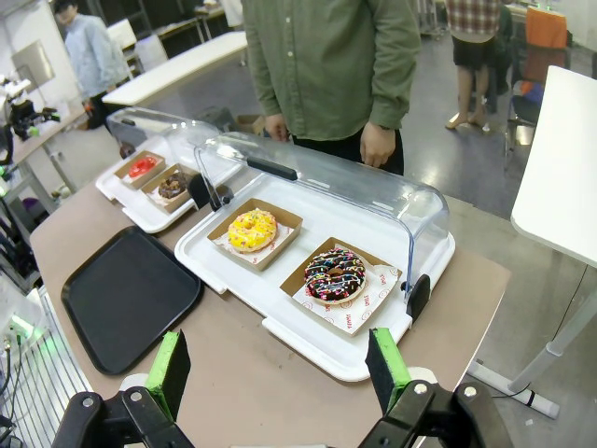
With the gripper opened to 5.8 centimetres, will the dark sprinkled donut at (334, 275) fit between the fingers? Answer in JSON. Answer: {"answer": false}
